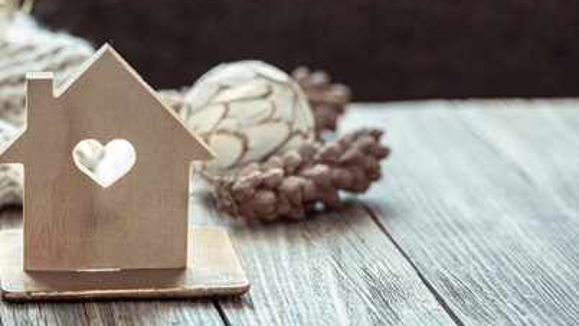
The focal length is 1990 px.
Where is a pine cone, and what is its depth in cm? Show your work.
Location: (303, 178)
Opposite edges: (216, 205), (388, 150)
Apparent size = sqrt((388 - 216)^2 + (205 - 150)^2) = 181 px
Physical size: about 9.2 cm
Depth = focal length * physical size / apparent size = 1990 * 9.2 / 181 = 101.1 cm
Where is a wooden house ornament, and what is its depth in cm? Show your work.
Location: (108, 195)
Opposite edges: (51, 74), (151, 296)
Apparent size = sqrt((151 - 51)^2 + (296 - 74)^2) = 243 px
Physical size: about 11.2 cm
Depth = focal length * physical size / apparent size = 1990 * 11.2 / 243 = 91.7 cm
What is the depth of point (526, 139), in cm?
115.5
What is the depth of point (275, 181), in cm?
101.1
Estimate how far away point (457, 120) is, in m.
1.190
